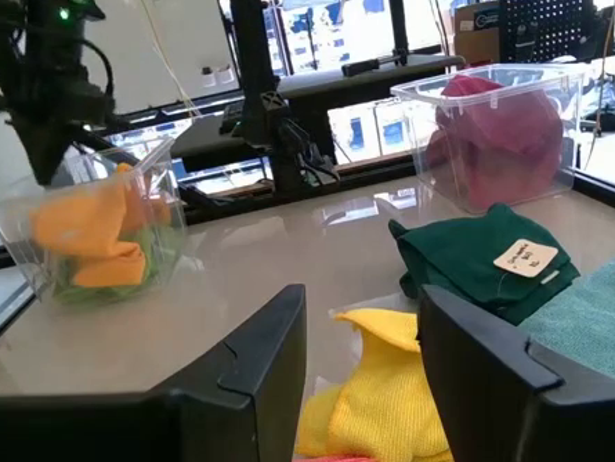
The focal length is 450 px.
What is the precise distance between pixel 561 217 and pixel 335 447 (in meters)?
0.406

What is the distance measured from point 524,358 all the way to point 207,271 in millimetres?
529

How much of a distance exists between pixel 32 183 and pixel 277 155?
1.117 ft

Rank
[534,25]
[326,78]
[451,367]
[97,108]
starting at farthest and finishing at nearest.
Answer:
[534,25] > [326,78] > [97,108] > [451,367]

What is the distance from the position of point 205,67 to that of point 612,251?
3.316 meters

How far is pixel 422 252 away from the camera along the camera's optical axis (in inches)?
15.28

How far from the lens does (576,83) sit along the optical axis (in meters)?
0.535

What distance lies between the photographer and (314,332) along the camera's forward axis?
40.7 cm

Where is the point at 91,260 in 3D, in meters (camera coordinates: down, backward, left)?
(0.034, -0.528, 0.247)

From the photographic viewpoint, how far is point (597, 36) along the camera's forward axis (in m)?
2.399

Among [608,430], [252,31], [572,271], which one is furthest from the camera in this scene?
[252,31]

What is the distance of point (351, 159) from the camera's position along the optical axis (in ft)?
2.915

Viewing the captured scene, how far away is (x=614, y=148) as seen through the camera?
135.63 inches

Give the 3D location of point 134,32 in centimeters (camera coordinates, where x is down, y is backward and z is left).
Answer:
(-140.6, -322.1, 122.3)

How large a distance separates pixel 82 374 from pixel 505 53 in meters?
2.632

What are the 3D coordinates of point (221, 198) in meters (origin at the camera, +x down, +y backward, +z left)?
(-0.054, -0.756, 0.141)

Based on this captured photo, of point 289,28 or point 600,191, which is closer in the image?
point 600,191

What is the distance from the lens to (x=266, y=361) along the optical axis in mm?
69

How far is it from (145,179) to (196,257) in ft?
0.458

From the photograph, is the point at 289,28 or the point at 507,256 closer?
the point at 507,256

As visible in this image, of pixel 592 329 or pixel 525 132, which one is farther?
pixel 525 132

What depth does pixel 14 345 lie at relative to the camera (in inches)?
19.73

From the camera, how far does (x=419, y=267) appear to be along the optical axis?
385 mm
